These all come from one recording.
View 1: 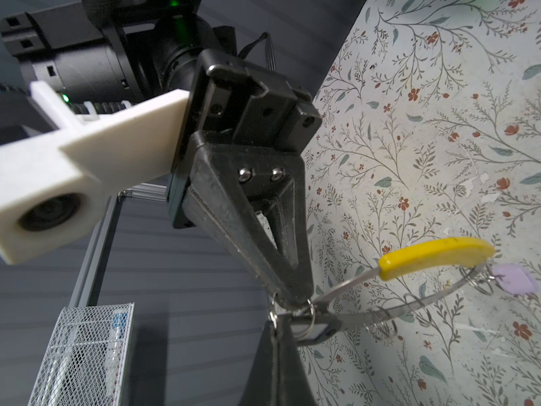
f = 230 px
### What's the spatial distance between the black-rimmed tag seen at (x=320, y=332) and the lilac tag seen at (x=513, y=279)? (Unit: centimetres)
26 cm

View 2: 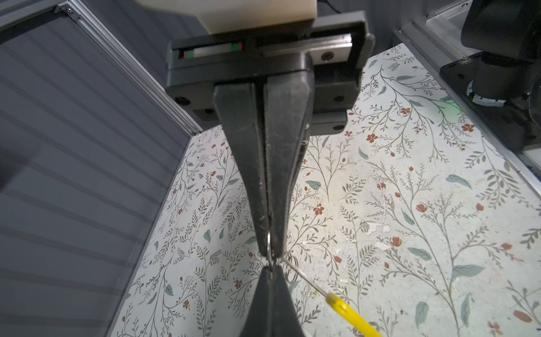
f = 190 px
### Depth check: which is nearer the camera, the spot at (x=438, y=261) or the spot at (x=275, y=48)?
The spot at (x=275, y=48)

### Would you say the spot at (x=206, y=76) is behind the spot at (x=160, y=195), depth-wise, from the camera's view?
No

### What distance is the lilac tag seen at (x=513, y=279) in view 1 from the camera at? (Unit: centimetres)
23 cm

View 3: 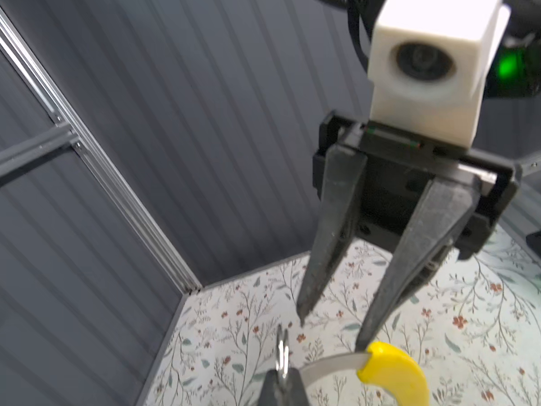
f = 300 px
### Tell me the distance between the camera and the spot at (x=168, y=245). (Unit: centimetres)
81 cm

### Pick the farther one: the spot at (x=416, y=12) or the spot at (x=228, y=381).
The spot at (x=228, y=381)

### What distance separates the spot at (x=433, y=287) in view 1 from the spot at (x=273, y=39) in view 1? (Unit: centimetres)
57 cm

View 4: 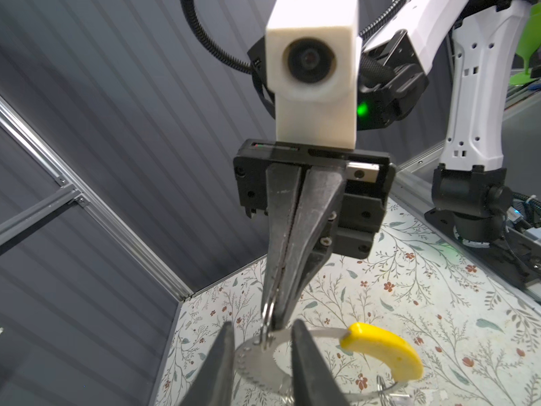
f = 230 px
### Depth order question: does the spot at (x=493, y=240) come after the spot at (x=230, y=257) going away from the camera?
No

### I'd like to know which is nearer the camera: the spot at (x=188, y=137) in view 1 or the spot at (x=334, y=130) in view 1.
The spot at (x=188, y=137) in view 1

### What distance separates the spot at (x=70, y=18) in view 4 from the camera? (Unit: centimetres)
47 cm

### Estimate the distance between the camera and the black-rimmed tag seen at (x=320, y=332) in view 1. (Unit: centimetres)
12 cm

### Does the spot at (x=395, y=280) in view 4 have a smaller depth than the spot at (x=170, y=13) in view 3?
Yes

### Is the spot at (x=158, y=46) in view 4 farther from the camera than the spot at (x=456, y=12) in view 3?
Yes

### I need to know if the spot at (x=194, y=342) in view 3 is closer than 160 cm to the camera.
Yes

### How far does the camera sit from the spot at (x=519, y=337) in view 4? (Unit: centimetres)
31 cm

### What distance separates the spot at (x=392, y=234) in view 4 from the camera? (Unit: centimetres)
53 cm

